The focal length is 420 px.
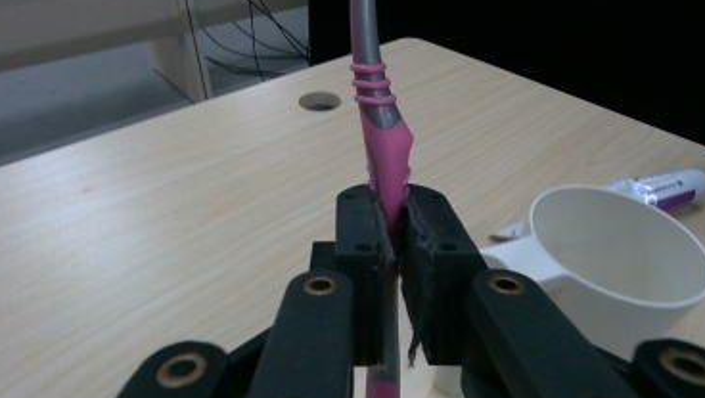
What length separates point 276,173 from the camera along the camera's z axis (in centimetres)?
37.6

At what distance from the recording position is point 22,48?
1.238m

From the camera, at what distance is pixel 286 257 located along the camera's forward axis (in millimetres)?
300

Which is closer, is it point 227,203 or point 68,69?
point 227,203

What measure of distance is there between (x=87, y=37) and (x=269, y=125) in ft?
4.153

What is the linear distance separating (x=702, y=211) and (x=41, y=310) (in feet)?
1.664

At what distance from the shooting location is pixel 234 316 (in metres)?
0.262

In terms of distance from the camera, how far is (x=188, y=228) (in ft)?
1.046

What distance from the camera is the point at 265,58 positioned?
6.825 feet

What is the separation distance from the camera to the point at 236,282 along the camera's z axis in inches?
11.11

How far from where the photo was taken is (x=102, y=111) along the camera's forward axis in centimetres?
172.7

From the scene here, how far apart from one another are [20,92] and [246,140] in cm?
200.4

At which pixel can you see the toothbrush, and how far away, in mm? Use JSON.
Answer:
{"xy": [384, 142], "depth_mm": 91}

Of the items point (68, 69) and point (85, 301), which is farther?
point (68, 69)

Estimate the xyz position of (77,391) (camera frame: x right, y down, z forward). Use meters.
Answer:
(-0.147, 0.103, 0.224)

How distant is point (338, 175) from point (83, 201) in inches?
8.30

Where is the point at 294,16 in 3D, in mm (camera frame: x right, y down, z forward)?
(-319, -1002, 2251)

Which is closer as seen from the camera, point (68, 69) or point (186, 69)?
point (186, 69)
